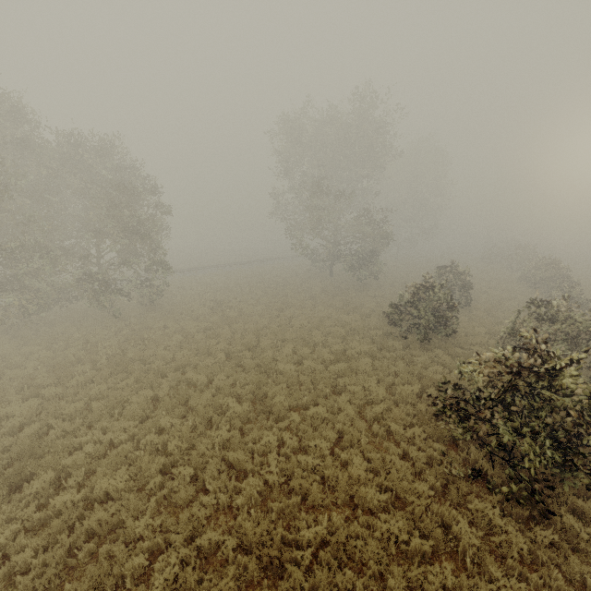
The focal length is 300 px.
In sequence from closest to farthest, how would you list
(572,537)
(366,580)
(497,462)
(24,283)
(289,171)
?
1. (366,580)
2. (572,537)
3. (497,462)
4. (24,283)
5. (289,171)

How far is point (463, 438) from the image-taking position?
8562mm

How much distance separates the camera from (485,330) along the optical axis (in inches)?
647

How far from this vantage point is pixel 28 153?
672 inches

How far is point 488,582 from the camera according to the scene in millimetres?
5457

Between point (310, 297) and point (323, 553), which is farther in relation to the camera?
point (310, 297)

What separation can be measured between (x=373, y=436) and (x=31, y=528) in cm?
878

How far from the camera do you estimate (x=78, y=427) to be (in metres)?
9.62

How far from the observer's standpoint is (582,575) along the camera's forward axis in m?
5.51

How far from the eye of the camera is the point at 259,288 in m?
28.0

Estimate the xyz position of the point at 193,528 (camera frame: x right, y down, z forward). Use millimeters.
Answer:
(-2162, 4941, 6262)

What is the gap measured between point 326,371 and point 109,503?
26.9 feet

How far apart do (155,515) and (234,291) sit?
70.9 ft

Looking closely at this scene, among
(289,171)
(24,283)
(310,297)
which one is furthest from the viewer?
(289,171)

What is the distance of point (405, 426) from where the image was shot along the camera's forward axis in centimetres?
939

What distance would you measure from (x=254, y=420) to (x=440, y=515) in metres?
5.81

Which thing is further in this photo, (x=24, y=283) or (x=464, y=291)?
(x=464, y=291)

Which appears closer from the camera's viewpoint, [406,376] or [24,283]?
[406,376]

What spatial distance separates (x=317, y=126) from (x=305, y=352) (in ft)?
74.9

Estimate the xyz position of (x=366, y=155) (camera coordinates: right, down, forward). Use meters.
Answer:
(6.10, -12.09, 25.53)
